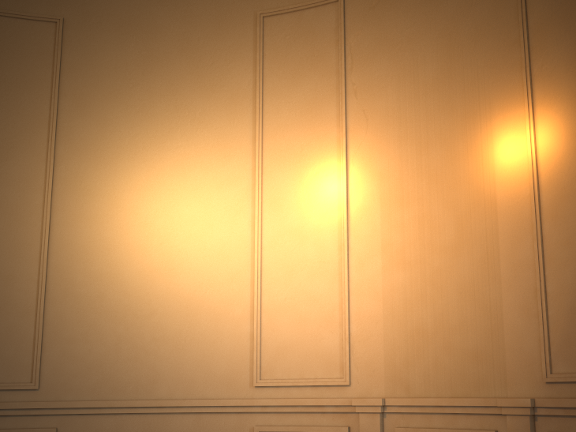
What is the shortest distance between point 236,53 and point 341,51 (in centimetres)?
86

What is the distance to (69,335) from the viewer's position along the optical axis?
5068 mm

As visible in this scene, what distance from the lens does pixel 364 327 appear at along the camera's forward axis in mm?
4559

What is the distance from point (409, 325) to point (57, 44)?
3.43m

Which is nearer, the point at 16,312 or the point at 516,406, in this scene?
the point at 516,406

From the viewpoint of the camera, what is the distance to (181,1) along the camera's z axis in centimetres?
567

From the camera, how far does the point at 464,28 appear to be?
14.8 feet

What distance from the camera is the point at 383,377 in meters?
4.41

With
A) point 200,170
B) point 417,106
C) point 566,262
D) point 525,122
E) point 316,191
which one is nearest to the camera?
point 566,262

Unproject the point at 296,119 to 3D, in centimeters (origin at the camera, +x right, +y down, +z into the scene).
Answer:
(6, -70, 516)

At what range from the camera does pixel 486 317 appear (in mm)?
4020

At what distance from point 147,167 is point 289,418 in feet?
7.03

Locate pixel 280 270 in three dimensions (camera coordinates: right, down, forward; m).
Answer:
(-0.05, 0.39, 4.95)

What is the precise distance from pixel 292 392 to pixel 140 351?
115cm

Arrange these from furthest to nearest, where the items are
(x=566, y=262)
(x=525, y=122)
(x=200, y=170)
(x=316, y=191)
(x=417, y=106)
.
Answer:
(x=200, y=170), (x=316, y=191), (x=417, y=106), (x=525, y=122), (x=566, y=262)

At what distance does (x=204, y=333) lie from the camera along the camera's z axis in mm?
5005

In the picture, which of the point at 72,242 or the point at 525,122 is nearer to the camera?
the point at 525,122

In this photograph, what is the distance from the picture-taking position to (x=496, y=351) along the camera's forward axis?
3.93 metres

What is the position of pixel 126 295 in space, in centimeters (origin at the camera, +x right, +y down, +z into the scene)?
(-116, 58, 514)

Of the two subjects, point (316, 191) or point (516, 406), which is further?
point (316, 191)

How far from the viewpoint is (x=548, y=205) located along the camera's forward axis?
3.81 meters

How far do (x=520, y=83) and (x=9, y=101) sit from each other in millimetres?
3672

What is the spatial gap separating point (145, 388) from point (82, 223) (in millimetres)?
1292
